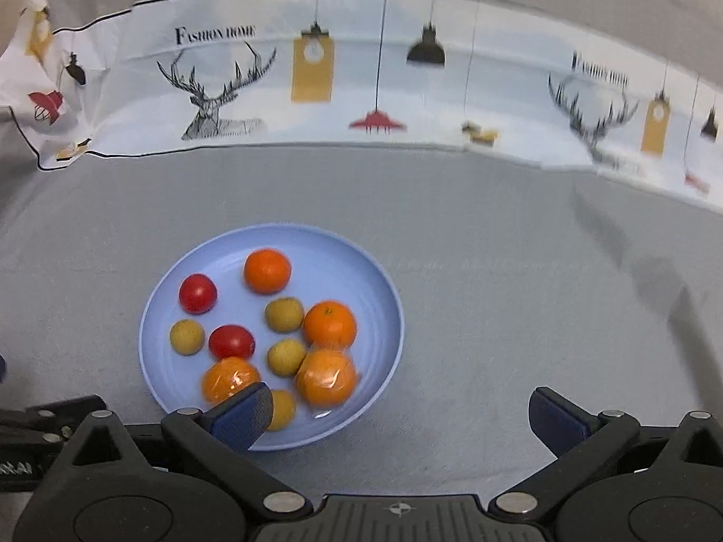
Query: Which one is more in the foreground, the plate at column 327, row 267 or the yellow fruit at column 286, row 355?
(a) the yellow fruit
(b) the plate
Result: (a) the yellow fruit
Query: In the real world, how wide is the yellow fruit at column 286, row 355 in inches?
Result: 0.9 inches
Query: The yellow-green round fruit at column 186, row 333 is how far from the camera?
(a) 20.4 inches
(b) 10.0 inches
Result: (b) 10.0 inches
Query: Need depth of the red tomato at column 198, row 292 from the camera.
(a) 2.4 inches
(b) 1.1 inches
(c) 10.8 inches
(d) 5.1 inches
Result: (c) 10.8 inches
